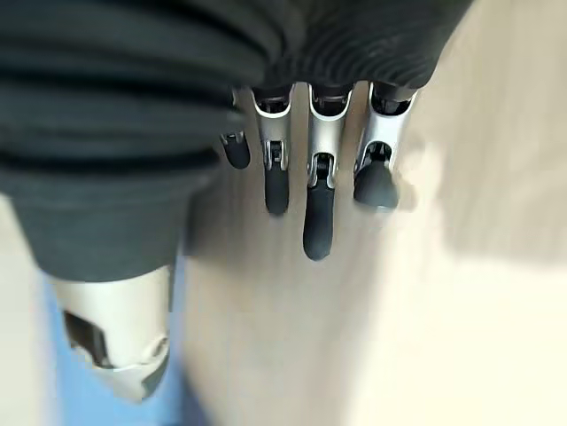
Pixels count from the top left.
1. Tell me the distance between the camera and the point at <371, 153>. (Unit: centimeters) Just the number.
11.3
2. Tell me the depth offset from the point at <123, 283> to the point at <156, 332>. (Unit: centimeters) Just the number.
2.4
3. Determine whether the point at <336, 68> is positioned at a distance of less than 4 cm from the camera. True or false?
false
